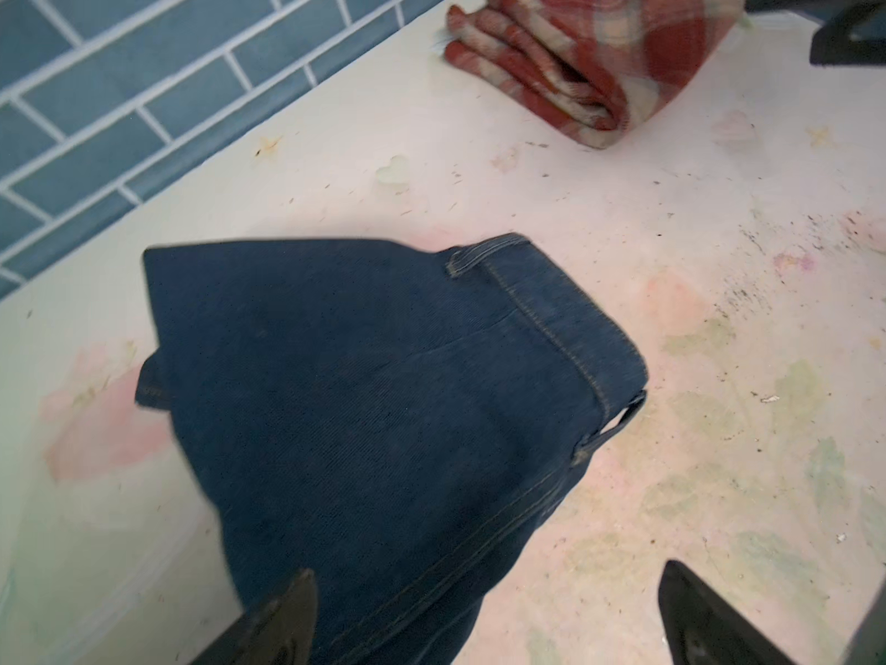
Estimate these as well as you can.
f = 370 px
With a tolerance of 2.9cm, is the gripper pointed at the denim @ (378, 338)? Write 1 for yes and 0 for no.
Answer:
0
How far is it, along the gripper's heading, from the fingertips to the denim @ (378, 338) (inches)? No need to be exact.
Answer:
7in
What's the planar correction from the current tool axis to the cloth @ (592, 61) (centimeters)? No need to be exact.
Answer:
Right: 9cm; up: 16cm
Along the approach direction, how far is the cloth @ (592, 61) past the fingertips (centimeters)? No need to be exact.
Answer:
30cm
